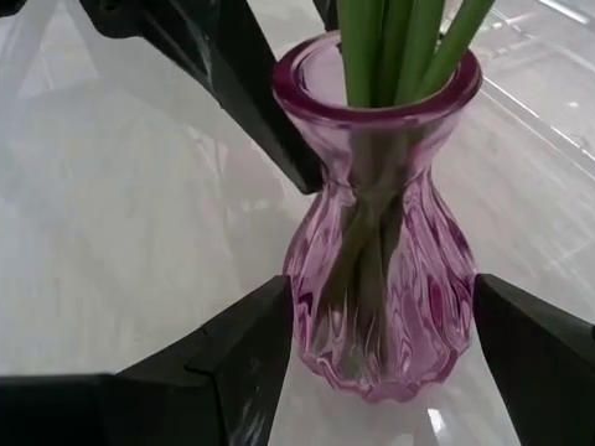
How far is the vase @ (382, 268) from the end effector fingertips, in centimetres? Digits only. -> 1.1
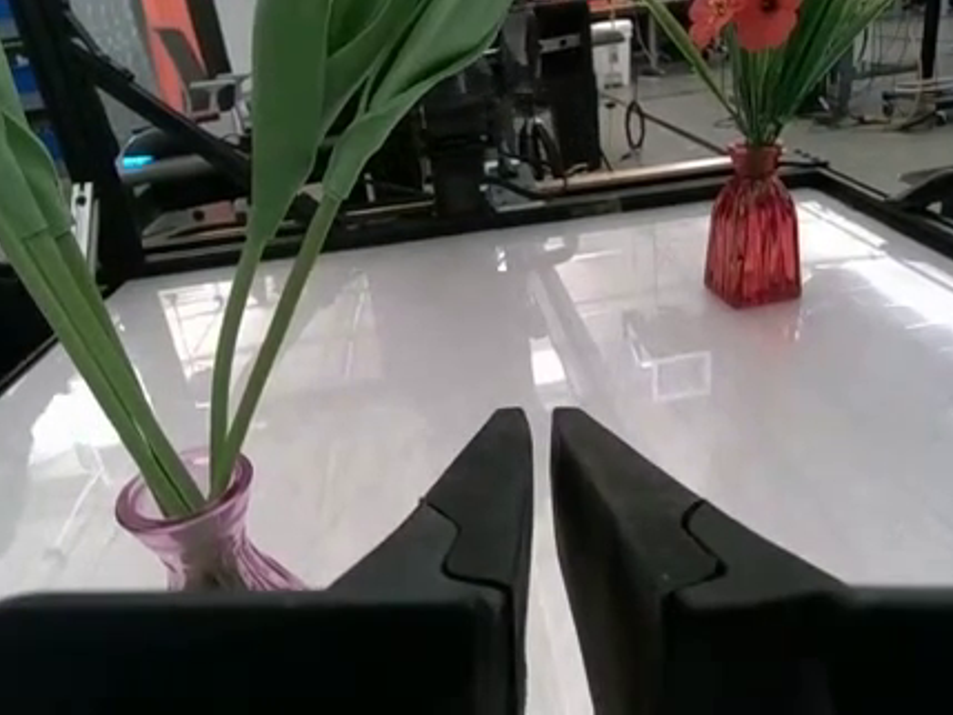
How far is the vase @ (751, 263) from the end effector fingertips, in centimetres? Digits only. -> 41.9
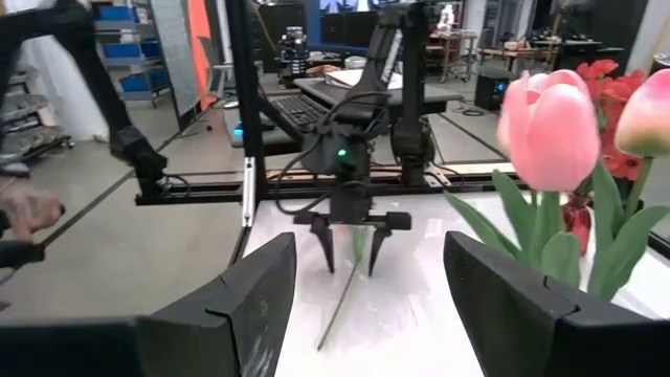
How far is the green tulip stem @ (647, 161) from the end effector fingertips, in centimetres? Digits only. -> 19.1
